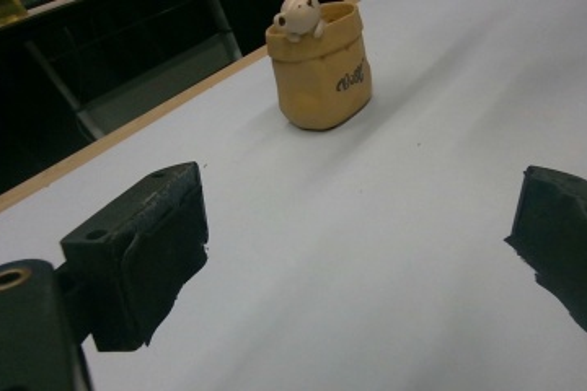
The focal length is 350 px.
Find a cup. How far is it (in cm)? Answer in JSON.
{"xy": [320, 69], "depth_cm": 26.3}
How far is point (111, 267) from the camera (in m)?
0.064
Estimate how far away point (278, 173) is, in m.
0.266
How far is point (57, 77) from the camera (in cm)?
130.3
